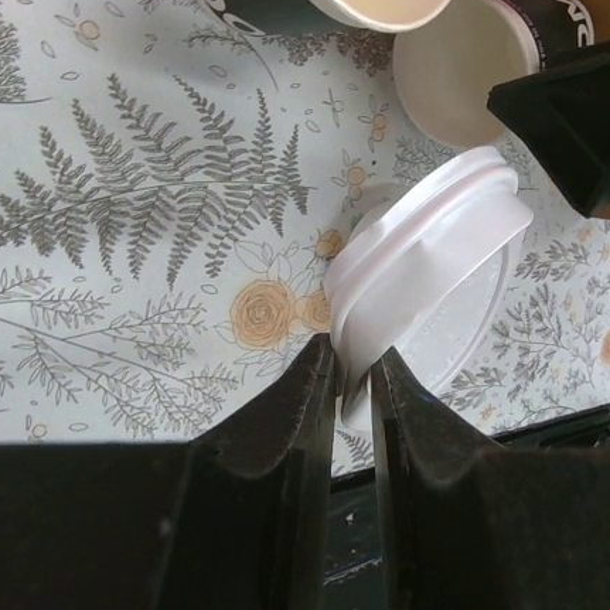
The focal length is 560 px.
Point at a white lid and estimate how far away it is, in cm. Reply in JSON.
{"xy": [418, 283], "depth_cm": 12.0}
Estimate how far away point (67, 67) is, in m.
0.232
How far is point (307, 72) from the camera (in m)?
0.300
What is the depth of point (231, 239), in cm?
29.2
